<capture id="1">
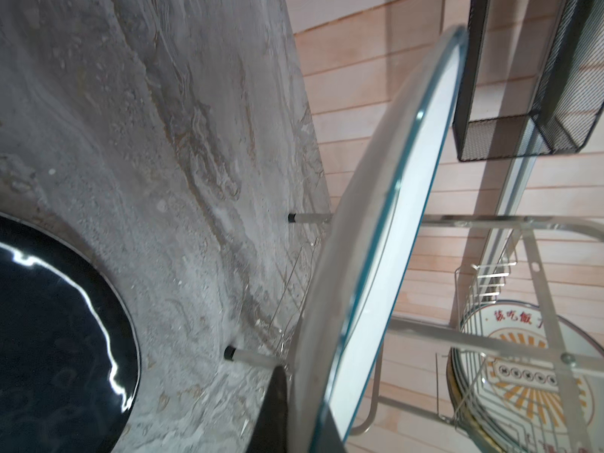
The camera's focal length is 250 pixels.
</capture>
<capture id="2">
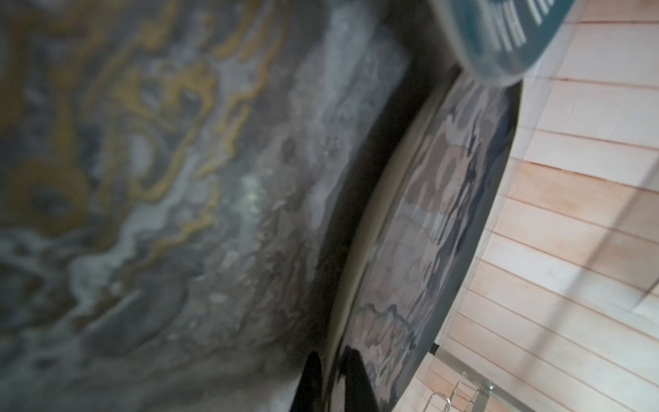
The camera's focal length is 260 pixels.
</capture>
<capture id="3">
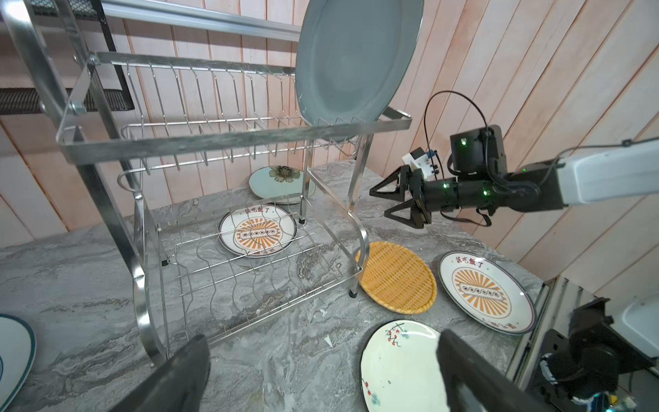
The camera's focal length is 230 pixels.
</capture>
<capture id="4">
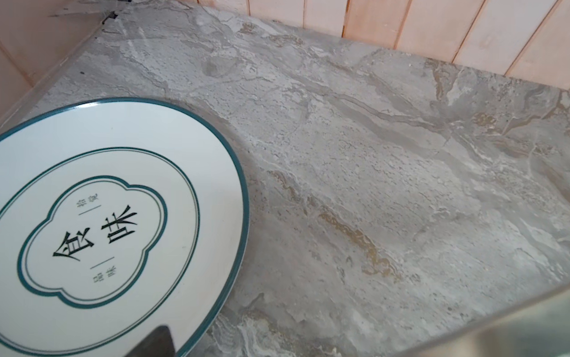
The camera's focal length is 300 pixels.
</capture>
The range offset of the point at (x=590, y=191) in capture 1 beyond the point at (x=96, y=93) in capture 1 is 34.0 cm.
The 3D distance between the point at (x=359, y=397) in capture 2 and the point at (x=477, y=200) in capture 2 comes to 12.1 cm.
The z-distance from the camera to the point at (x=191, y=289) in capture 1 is 25.3 cm.
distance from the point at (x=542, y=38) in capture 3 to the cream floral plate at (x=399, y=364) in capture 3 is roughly 73.4 cm
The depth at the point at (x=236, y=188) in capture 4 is 21.8 cm.
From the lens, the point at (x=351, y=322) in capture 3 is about 42.6 cm away.
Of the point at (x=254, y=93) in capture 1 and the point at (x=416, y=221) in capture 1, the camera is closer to the point at (x=416, y=221) in capture 1.
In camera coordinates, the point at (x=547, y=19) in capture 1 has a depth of 37.5 cm.
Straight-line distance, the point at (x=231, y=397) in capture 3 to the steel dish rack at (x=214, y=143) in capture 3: 32.6 cm.
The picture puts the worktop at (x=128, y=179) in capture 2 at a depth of 3.5 cm.
